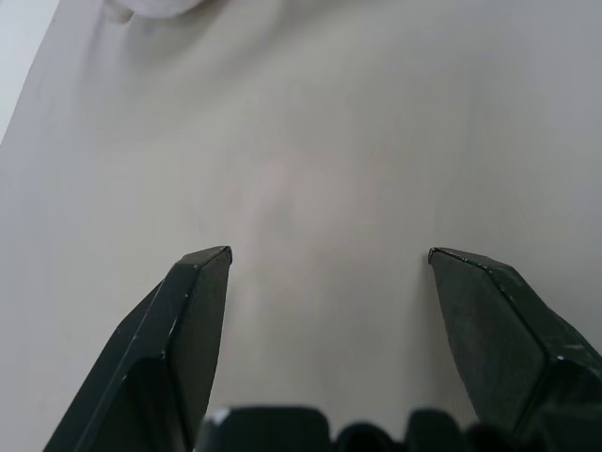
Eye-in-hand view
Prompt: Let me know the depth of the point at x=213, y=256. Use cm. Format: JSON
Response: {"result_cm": 8.8}

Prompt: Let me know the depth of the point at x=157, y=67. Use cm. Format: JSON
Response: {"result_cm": 20.6}

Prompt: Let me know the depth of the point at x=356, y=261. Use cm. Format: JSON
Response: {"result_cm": 11.1}

